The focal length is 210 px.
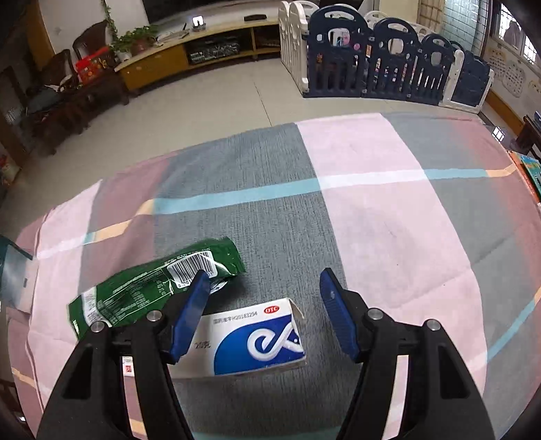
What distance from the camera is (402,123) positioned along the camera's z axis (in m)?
0.236

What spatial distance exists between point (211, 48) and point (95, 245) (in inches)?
75.62

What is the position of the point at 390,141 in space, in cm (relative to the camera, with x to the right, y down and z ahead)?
(14.5, -9.4, 21.6)

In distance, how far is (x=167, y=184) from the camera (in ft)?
0.664

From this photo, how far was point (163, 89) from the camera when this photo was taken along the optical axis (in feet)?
4.806

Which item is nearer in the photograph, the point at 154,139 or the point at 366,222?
the point at 366,222

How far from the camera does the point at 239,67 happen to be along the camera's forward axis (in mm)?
1478

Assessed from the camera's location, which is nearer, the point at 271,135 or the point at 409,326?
the point at 409,326

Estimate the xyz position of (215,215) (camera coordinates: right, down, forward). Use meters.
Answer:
(-0.048, -0.004, 0.181)

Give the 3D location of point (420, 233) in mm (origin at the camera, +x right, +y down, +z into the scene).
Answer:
(134, 12, 157)

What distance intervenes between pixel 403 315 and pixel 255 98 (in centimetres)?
134.9

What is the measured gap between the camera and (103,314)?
0.326 feet

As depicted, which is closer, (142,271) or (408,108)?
(142,271)

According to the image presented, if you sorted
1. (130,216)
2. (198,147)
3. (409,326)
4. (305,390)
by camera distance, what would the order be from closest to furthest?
(409,326) < (305,390) < (130,216) < (198,147)

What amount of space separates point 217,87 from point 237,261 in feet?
5.197

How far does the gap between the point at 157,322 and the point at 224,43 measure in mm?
2028

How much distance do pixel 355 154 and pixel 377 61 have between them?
3.976ft

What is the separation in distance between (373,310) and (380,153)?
189 millimetres

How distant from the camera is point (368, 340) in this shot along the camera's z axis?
0.212 feet

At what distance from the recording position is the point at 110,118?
138.9 centimetres

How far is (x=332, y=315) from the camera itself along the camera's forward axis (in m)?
0.095

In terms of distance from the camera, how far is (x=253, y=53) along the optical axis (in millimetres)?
1447

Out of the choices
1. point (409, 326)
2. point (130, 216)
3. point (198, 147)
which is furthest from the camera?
point (198, 147)
